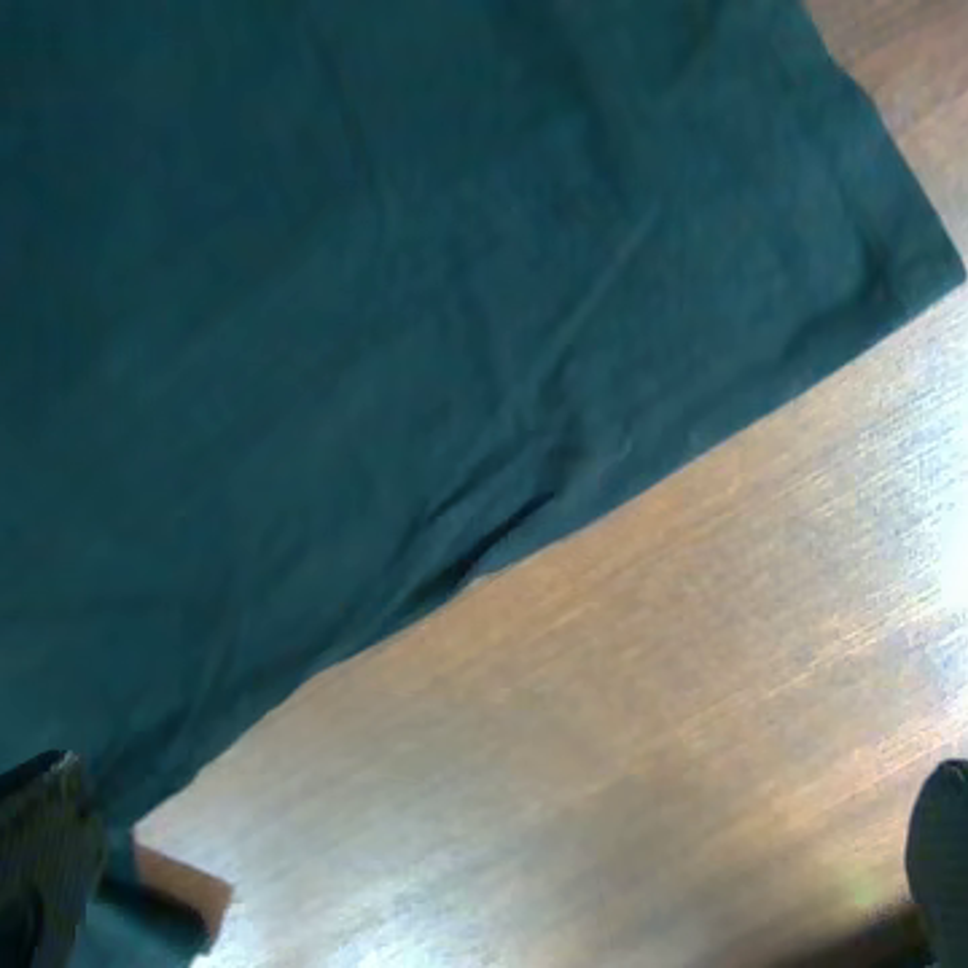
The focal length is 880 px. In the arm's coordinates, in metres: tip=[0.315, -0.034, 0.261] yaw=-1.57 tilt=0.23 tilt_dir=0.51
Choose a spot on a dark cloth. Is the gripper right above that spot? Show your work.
Dark cloth: pixel (197, 307)
Spot straight below the gripper: (582, 420)
Offset right in the picture ≈ -0.160 m
Offset up in the picture ≈ 0.044 m
Picture right, in the arm's axes = (cos(yaw), sin(yaw)) = (cos(-1.57), sin(-1.57)) = (0.001, -1.000)
Picture up, in the arm's axes = (-sin(yaw), cos(yaw)) = (1.000, 0.001)
Move = offset right × picture right + offset up × picture up = -0.160 × (0.001, -1.000) + 0.044 × (1.000, 0.001) = (0.044, 0.160) m
Target = tip + move = (0.315, -0.034) + (0.044, 0.160) = (0.359, 0.126) m
Length of the move = √(0.044² + 0.160²) = 0.166 m
Lined up (within 0.02 m)? 0.166 ≥ 0.02, so no
